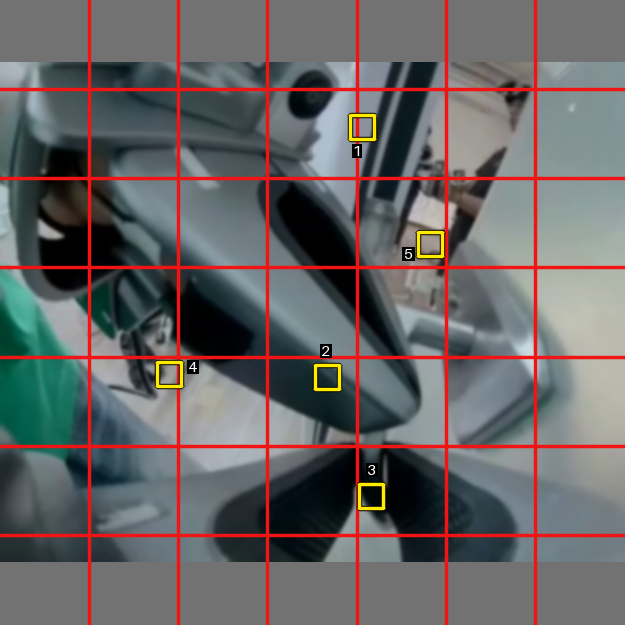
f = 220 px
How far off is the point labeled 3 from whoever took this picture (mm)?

From the lens, the point labeled 3 is about 67mm away.

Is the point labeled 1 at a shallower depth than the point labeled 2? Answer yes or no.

No.

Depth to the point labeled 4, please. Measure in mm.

Looking through the camera, the point labeled 4 is about 1354mm away.

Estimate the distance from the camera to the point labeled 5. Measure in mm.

The camera is separated from the point labeled 5 by 2973mm.

